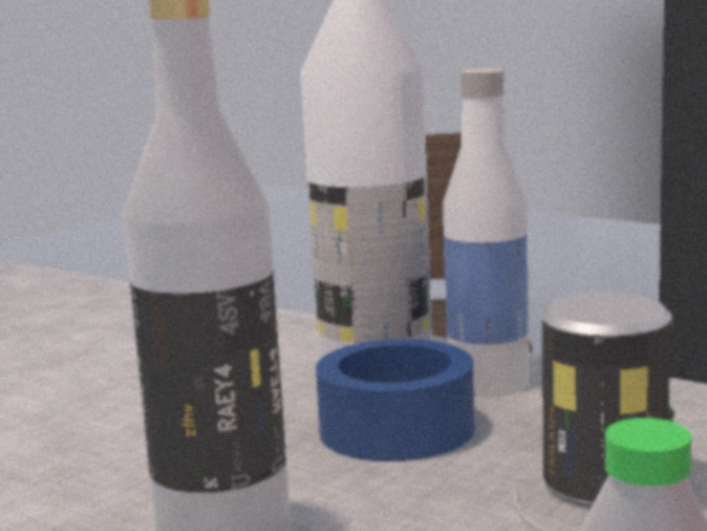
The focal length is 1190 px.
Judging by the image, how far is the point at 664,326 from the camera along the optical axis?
0.66 metres

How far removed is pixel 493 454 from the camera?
761 mm

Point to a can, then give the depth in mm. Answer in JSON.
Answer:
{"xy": [598, 383], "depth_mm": 656}

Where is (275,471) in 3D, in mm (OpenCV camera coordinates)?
(-42, 112, 653)

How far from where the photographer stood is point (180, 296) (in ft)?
2.00

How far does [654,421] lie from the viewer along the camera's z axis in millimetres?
428

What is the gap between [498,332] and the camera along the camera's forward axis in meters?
0.85

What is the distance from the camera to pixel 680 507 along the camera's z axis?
409 millimetres

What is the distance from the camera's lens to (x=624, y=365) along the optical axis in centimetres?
65.2

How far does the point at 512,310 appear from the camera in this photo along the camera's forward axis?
0.85 m
